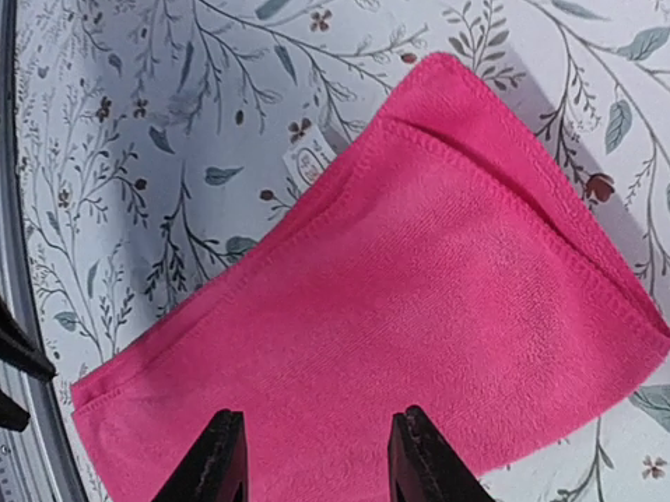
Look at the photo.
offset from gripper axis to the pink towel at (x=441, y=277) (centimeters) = 5 right and 2 down
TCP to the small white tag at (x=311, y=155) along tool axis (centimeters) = 15
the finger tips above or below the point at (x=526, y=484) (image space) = above
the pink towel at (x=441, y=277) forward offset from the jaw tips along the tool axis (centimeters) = 8
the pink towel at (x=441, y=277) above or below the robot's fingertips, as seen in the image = above
